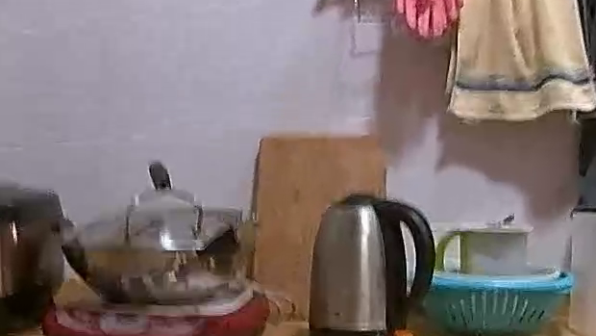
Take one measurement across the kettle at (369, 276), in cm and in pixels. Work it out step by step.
Real size: about 17.5 cm
Opposite edges: (311, 271), (430, 283)
Apparent size = sqrt((430 - 311)^2 + (283 - 271)^2) = 120 px
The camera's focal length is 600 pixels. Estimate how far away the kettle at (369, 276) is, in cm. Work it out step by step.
Distance from the camera = focal length * real size / apparent size = 600 * 17.5 / 120 = 87.5 cm
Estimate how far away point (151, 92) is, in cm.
126.4
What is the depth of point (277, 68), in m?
1.204
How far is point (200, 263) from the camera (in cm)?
87.0
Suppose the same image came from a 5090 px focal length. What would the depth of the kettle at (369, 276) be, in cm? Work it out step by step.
Distance from the camera = focal length * real size / apparent size = 5090 * 17.5 / 120 = 742.3 cm
